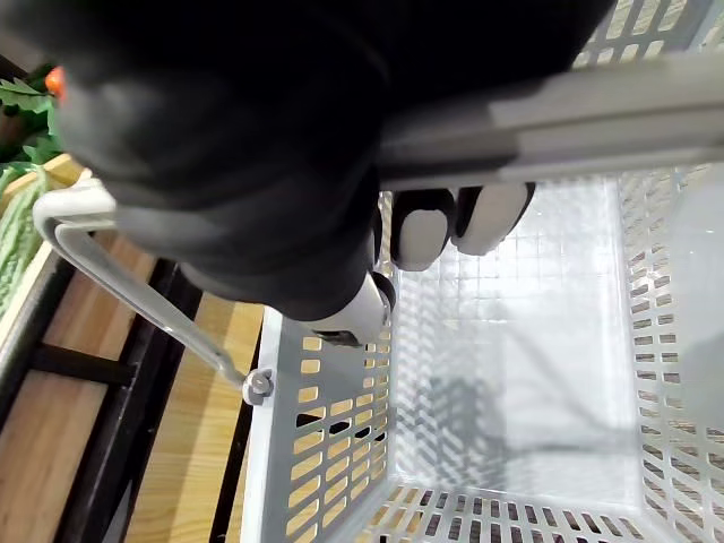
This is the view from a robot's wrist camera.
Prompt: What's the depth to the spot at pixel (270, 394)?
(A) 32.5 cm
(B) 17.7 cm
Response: B

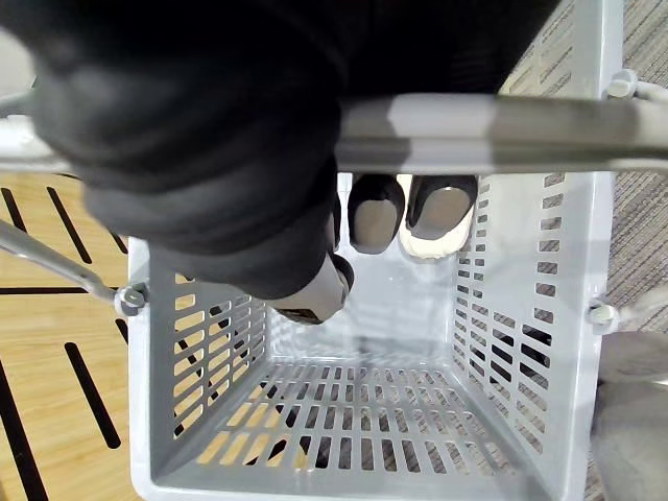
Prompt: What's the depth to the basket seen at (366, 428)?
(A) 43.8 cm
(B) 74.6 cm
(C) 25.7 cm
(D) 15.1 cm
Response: C

